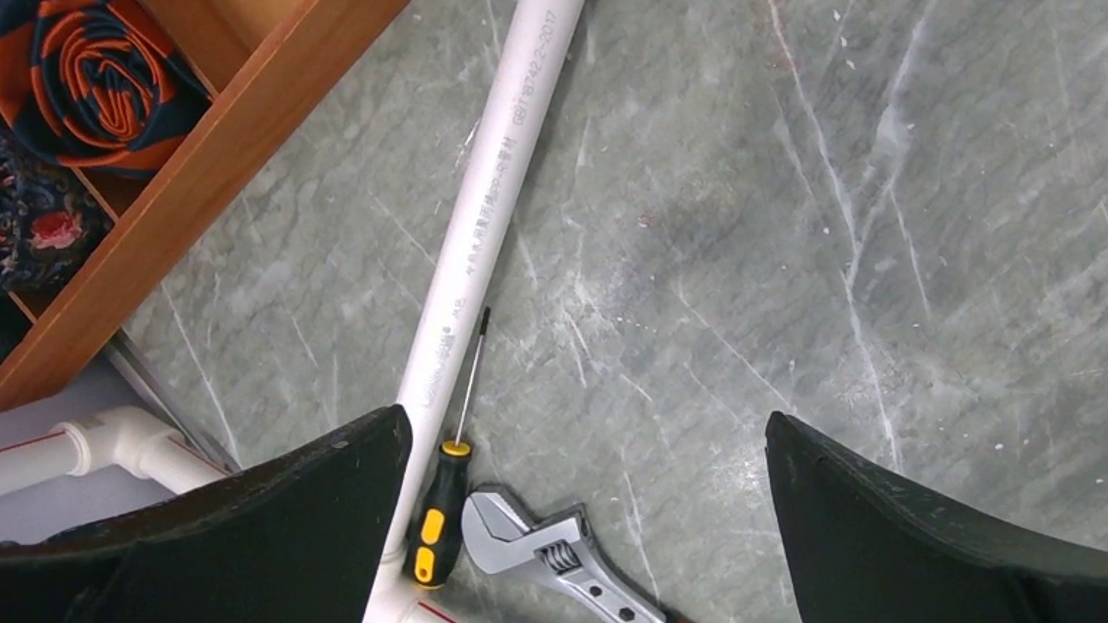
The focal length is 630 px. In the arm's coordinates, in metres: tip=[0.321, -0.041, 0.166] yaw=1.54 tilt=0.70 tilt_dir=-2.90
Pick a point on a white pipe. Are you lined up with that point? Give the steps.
White pipe: pixel (533, 49)
Where the gripper would land, going straight down: (669, 318)
Gap right in the image ≈ -0.055 m
Gap up in the image ≈ 0.113 m
Image right, in the arm's axes = (cos(yaw), sin(yaw)) = (cos(1.54), sin(1.54)) = (0.031, 1.000)
Image up, in the arm's axes = (-sin(yaw), cos(yaw)) = (-1.000, 0.031)
Move = gap right × image right + gap up × image up = -0.055 × (0.031, 1.000) + 0.113 × (-1.000, 0.031) = (-0.115, -0.051) m
Goal = tip + move = (0.321, -0.041) + (-0.115, -0.051) = (0.206, -0.092) m
Length of the move = √((-0.115)² + (-0.051)²) = 0.126 m
Lined up (within 0.02 m)? 0.126 ≥ 0.02, so no
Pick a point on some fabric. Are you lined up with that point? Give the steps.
Fabric: pixel (104, 97)
Where the gripper would land, going straight down: (669, 318)
Gap right in the image ≈ -0.254 m
Gap up in the image ≈ 0.098 m
Image right, in the arm's axes = (cos(yaw), sin(yaw)) = (cos(1.54), sin(1.54)) = (0.031, 1.000)
Image up, in the arm's axes = (-sin(yaw), cos(yaw)) = (-1.000, 0.031)
Move = gap right × image right + gap up × image up = -0.254 × (0.031, 1.000) + 0.098 × (-1.000, 0.031) = (-0.106, -0.251) m
Goal = tip + move = (0.321, -0.041) + (-0.106, -0.251) = (0.215, -0.292) m
Length of the move = √((-0.106)² + (-0.251)²) = 0.272 m
Lined up (within 0.02 m)? 0.272 ≥ 0.02, so no
